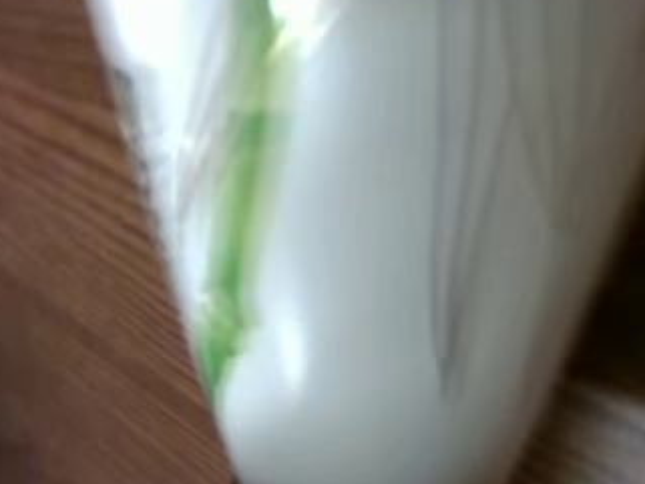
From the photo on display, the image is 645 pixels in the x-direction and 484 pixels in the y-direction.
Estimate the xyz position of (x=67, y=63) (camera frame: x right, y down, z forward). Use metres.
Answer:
(-0.055, -0.039, 0.143)

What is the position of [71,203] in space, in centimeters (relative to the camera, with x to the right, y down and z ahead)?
(-6.2, -1.0, 16.6)

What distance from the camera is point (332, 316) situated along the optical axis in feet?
0.222

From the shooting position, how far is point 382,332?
6.7 cm

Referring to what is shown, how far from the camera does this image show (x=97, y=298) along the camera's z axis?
0.586 ft

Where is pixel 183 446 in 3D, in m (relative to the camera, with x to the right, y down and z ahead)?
(-0.037, 0.055, 0.182)

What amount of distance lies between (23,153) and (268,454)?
0.132 meters

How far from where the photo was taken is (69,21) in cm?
13.6

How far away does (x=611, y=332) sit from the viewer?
8.7cm

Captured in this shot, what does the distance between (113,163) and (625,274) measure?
0.359 feet

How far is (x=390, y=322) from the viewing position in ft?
0.220

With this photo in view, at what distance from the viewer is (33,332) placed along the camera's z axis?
21.7 cm

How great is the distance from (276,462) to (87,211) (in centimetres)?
11.1

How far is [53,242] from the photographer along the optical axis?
182mm

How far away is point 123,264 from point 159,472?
0.237 ft

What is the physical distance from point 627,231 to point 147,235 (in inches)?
4.12

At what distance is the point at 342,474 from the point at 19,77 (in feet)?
0.436

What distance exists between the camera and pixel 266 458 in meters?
0.071
